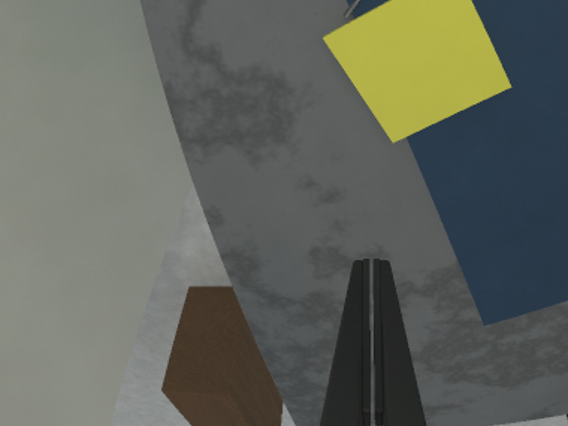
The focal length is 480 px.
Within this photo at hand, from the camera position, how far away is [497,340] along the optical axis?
1.614 ft

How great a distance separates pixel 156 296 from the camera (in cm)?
177.9

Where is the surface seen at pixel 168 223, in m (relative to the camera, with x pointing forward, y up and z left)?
(1.146, -0.027, 0.281)

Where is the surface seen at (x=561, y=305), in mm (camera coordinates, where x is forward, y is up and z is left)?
(443, -104, -289)

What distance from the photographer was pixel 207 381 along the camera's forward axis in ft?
4.575

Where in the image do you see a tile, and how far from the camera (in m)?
(420, 56), 0.285 m

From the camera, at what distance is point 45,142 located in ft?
2.283

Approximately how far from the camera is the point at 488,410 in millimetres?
619

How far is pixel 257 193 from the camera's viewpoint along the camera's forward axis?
0.384 m

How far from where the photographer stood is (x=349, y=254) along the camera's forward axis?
41.9 centimetres

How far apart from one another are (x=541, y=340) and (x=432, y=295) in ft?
0.565

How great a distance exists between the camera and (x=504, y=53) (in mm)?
276
